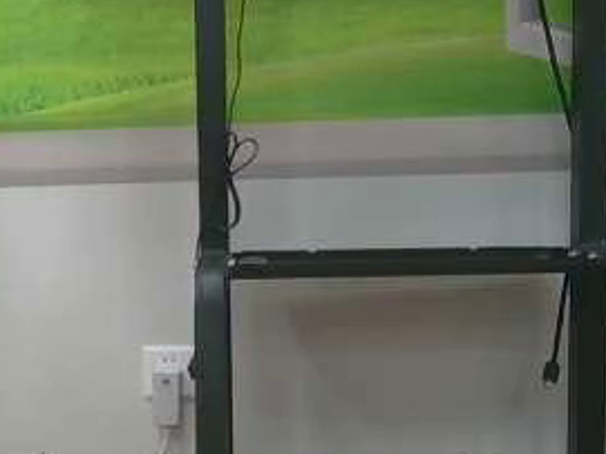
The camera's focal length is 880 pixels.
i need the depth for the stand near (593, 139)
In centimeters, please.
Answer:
121.7cm
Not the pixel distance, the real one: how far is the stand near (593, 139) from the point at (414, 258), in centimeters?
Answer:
33.0cm
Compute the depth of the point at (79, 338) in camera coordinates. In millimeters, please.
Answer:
1347mm
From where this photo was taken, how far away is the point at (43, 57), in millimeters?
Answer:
1327mm
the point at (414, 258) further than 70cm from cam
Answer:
yes
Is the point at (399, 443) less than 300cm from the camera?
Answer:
yes
